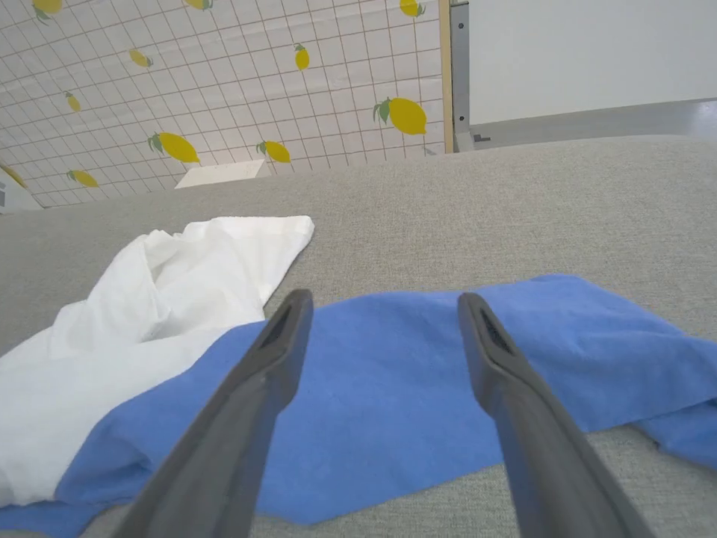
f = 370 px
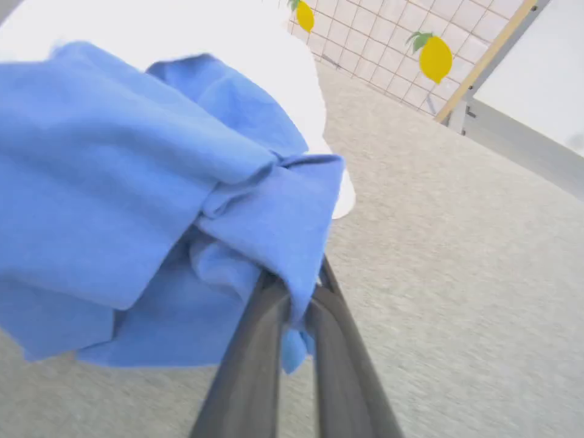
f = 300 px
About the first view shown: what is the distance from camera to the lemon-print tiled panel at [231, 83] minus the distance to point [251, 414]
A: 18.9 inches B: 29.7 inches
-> B: 29.7 inches
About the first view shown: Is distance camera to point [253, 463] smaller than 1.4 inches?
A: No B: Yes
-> A: No
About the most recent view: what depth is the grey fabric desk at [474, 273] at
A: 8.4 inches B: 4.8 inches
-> A: 8.4 inches
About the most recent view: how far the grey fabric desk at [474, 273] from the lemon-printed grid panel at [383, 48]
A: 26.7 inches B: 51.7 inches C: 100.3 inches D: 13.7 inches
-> A: 26.7 inches
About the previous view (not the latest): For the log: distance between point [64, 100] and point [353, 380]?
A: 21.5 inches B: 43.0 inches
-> B: 43.0 inches
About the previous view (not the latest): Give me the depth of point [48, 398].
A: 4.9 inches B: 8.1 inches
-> B: 8.1 inches
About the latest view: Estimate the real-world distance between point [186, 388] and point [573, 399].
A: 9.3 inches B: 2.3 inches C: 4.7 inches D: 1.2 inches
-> A: 9.3 inches
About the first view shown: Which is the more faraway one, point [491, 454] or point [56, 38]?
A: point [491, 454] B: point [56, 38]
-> B: point [56, 38]
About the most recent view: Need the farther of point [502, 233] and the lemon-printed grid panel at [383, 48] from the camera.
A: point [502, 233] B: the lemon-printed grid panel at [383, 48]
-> B: the lemon-printed grid panel at [383, 48]
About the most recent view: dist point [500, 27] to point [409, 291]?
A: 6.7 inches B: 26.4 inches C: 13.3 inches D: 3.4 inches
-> B: 26.4 inches
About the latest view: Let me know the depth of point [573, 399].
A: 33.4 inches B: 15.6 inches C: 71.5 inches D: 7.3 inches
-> D: 7.3 inches
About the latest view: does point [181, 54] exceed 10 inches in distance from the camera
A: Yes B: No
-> B: No
